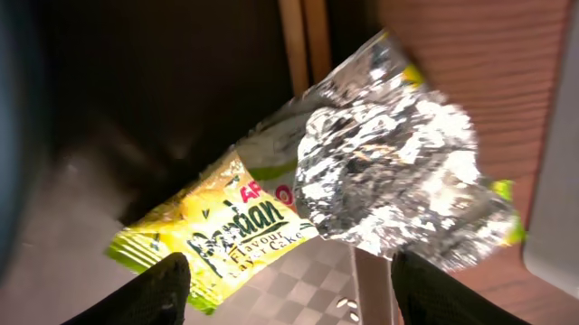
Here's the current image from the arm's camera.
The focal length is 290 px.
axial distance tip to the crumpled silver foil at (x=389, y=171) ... 2cm
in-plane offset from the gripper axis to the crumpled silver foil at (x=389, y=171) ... 4cm to the right and 2cm up
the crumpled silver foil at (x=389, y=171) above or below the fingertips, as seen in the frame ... above
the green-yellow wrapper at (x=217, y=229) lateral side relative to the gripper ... left
